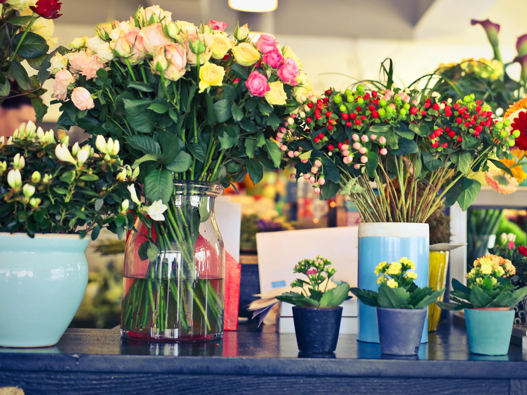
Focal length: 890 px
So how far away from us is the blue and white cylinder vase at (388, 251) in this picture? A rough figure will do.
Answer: About 142 centimeters
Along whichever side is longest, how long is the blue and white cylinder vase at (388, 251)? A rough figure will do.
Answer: About 20 centimeters
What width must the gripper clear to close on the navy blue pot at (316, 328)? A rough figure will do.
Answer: About 8 centimeters
